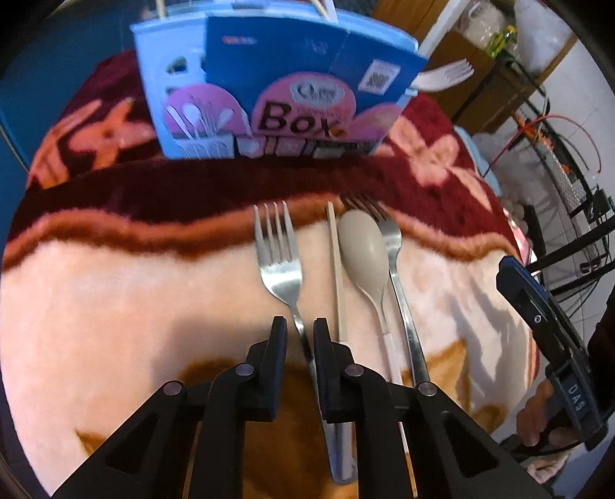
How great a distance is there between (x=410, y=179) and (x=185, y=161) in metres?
0.189

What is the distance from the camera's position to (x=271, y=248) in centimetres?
13.4

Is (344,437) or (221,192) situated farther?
(221,192)

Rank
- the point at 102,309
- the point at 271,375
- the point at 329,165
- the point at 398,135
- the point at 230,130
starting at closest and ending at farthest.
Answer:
the point at 271,375, the point at 102,309, the point at 230,130, the point at 329,165, the point at 398,135

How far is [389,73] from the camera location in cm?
9.8

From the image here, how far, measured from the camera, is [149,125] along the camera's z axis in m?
0.153

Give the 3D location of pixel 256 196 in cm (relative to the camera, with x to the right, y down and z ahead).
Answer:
(-2.9, -4.3, 14.7)

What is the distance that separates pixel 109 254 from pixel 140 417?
10.6 centimetres

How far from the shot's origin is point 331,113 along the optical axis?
127mm

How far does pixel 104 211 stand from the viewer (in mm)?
117

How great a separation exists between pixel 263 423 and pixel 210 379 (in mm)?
37

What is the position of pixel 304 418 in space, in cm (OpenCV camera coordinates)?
(0.1, 8.5, 11.0)

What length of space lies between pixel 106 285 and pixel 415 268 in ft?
0.673

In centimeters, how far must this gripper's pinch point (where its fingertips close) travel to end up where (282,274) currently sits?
3.0

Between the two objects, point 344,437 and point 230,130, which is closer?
point 344,437

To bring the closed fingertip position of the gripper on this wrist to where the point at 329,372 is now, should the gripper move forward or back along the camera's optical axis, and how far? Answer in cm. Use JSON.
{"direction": "back", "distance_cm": 5.4}

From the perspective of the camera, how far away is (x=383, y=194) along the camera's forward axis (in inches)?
6.90

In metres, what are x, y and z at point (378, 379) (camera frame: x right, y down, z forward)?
(0.026, 0.040, 0.071)

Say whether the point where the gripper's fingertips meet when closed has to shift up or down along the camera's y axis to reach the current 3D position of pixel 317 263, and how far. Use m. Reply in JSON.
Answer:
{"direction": "up", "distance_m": 0.034}

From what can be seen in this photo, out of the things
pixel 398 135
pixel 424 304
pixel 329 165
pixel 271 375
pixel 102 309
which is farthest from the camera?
pixel 398 135

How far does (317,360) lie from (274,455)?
7.3 cm

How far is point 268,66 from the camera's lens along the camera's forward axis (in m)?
0.088

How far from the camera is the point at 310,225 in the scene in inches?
5.81

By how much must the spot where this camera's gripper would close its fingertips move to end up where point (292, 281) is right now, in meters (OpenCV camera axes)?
(-0.005, -0.025, 0.002)

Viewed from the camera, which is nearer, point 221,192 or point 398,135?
point 221,192

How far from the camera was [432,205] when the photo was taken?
0.620 feet
